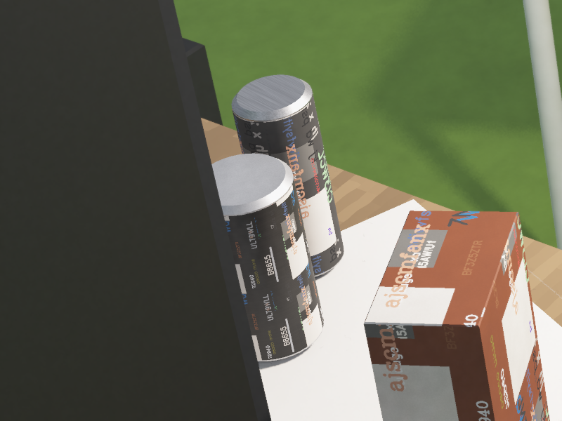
(1) The can at (270, 254) is how far from the camera?
Solution: 145 cm
(2) Point (138, 41) or point (241, 233), which one's closer?
Solution: point (138, 41)
(3) What's the distance from my viewpoint to point (206, 290)?
Solution: 122 cm
(4) How far back from the lens is point (449, 391)?
Solution: 126 cm
